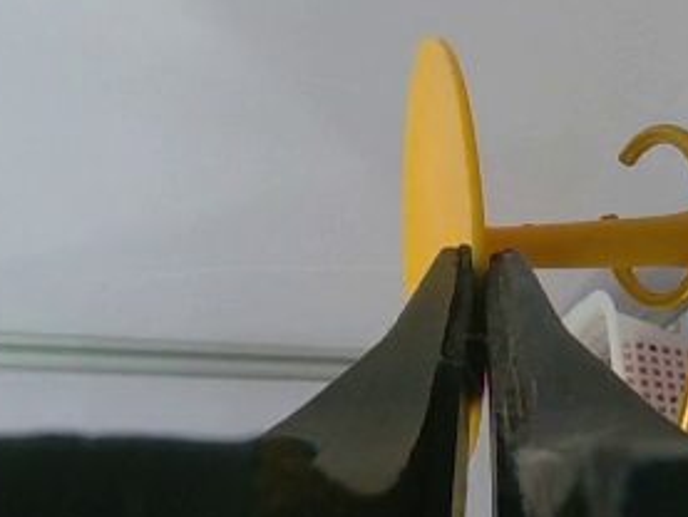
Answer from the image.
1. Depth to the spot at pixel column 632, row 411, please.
around 8.5 cm
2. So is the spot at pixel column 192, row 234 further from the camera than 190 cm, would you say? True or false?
false
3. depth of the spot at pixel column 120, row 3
around 55.1 cm
